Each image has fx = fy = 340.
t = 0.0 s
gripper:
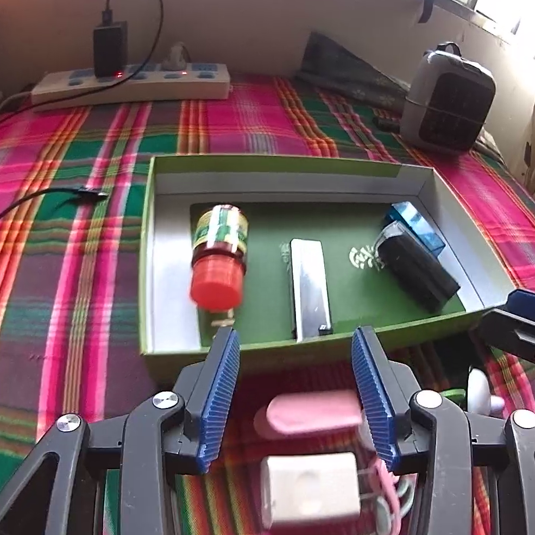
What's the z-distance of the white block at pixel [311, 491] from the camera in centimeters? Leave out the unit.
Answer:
11.2
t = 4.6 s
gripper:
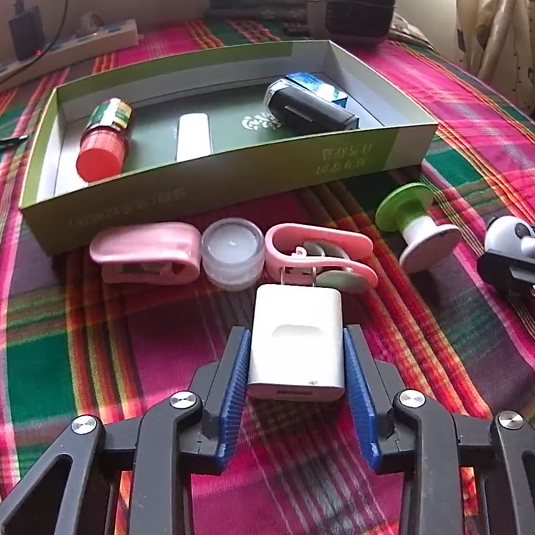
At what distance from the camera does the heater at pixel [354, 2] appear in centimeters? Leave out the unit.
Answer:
32.1
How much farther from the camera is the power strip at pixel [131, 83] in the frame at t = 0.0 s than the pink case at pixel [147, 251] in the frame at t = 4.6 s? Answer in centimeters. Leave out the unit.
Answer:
20.0
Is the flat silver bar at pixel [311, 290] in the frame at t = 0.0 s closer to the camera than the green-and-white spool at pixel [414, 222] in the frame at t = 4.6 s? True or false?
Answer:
False
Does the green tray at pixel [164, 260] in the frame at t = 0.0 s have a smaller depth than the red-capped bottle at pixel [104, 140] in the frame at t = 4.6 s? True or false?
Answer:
False
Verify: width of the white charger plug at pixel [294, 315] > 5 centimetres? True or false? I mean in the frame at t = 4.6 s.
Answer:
False
